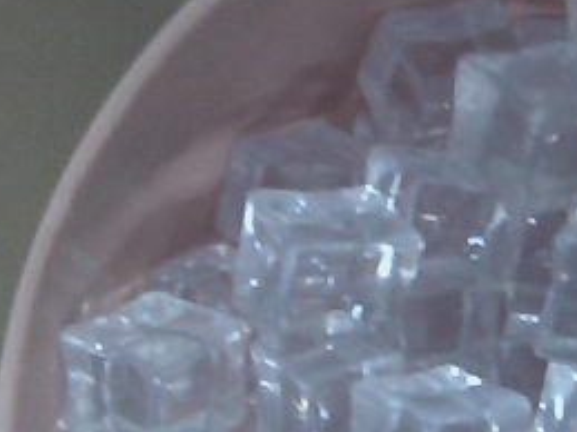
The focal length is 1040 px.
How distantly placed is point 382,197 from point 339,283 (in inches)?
0.64

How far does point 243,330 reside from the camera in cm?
17.1

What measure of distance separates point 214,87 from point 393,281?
0.043m

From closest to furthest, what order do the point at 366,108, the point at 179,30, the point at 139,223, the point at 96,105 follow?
1. the point at 179,30
2. the point at 139,223
3. the point at 366,108
4. the point at 96,105

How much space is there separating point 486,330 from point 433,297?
1.1 cm

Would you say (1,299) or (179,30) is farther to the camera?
(1,299)

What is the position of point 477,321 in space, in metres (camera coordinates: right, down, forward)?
(0.032, 0.018, 0.175)

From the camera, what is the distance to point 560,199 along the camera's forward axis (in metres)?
0.169

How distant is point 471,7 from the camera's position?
7.20 inches

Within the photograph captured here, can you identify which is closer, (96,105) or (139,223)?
(139,223)

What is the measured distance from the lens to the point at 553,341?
17.2 cm

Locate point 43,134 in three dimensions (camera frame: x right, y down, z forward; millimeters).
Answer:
(-61, -20, 256)

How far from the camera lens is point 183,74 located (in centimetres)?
15.4

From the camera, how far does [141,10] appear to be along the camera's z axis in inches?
9.76

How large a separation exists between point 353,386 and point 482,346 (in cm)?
2.3

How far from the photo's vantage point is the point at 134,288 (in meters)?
0.176

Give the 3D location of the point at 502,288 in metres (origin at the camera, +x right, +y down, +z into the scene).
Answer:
(0.035, 0.012, 0.173)

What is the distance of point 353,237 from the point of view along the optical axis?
0.166 metres

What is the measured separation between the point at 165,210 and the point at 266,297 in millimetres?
24

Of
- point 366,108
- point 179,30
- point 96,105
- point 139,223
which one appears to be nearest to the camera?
point 179,30

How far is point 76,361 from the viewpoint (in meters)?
0.163
